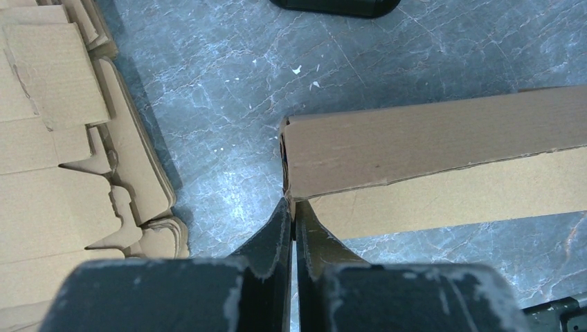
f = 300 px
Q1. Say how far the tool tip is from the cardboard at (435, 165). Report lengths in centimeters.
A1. That's about 7.0 centimeters.

